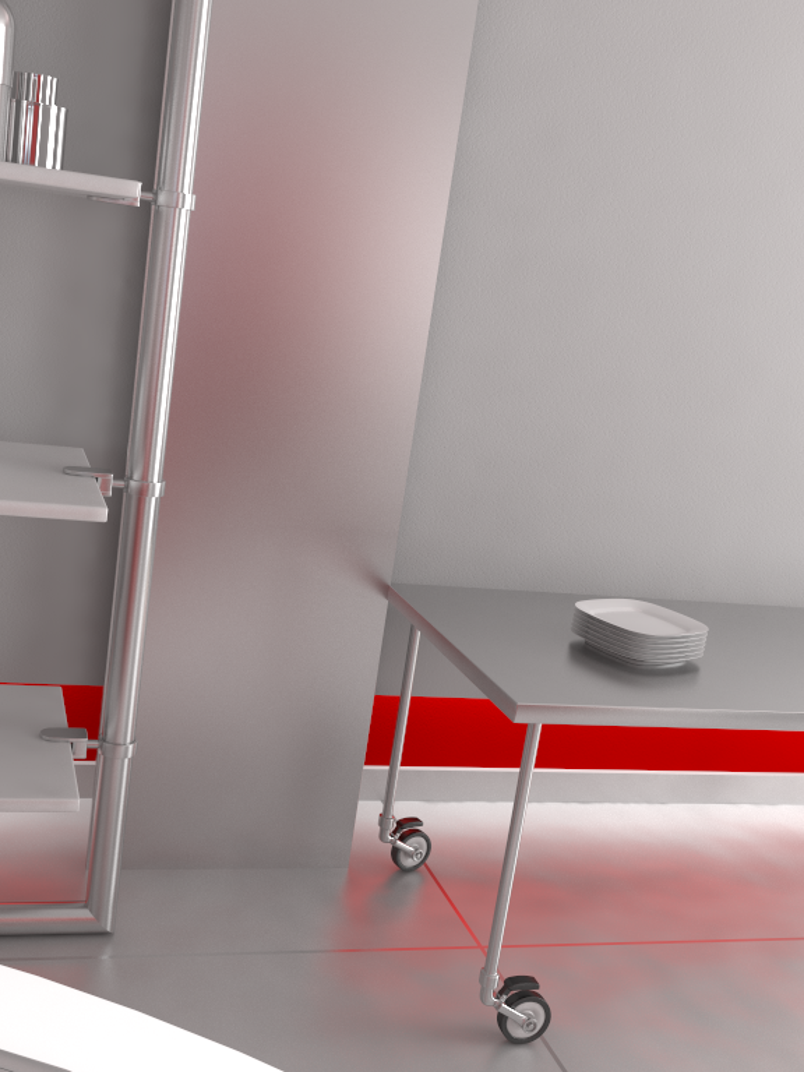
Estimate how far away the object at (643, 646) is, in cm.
245.8
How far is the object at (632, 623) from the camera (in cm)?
244.9
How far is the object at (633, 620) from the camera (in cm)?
244.7
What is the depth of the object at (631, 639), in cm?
245.6
